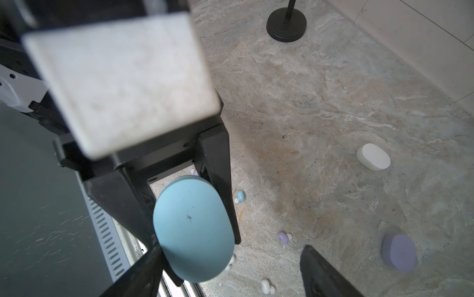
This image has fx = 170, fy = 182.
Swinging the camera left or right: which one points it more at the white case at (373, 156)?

right

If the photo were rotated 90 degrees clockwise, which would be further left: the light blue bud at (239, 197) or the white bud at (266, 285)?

the white bud

